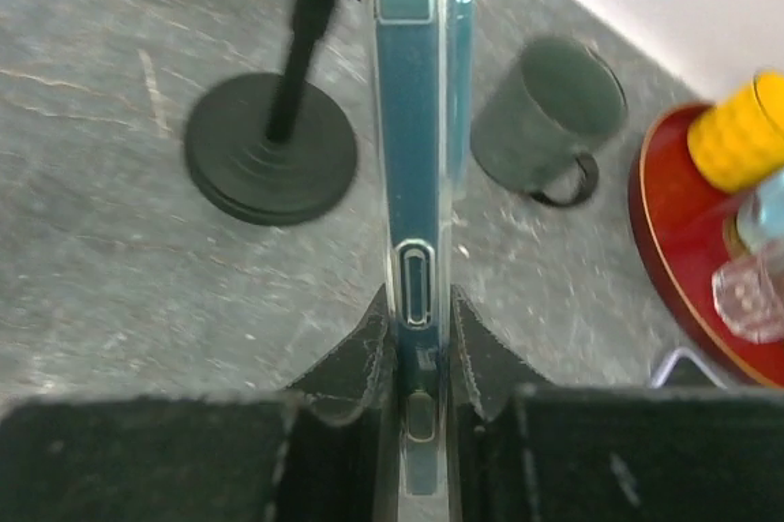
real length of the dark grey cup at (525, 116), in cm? Approx. 11.7 cm.
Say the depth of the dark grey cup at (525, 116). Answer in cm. Approx. 35.7 cm.
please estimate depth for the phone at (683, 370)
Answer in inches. Approx. 15.7 in.
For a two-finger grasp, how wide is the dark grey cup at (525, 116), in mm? Approx. 83 mm.
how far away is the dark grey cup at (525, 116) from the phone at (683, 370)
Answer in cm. Approx. 22.7 cm.
